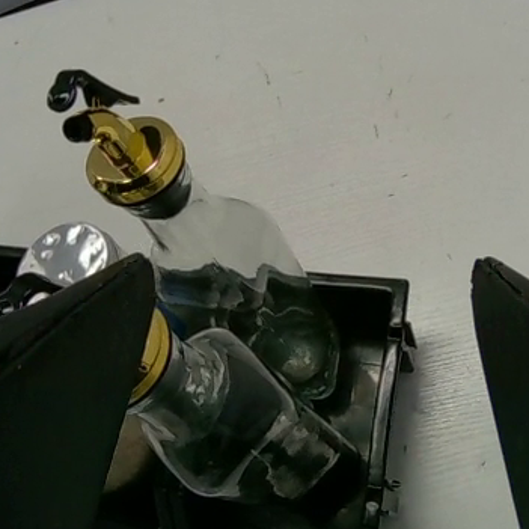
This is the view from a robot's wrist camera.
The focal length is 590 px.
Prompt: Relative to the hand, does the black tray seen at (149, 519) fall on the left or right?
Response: left

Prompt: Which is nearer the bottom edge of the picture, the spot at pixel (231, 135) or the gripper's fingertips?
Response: the gripper's fingertips

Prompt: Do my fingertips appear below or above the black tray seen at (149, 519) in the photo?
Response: above

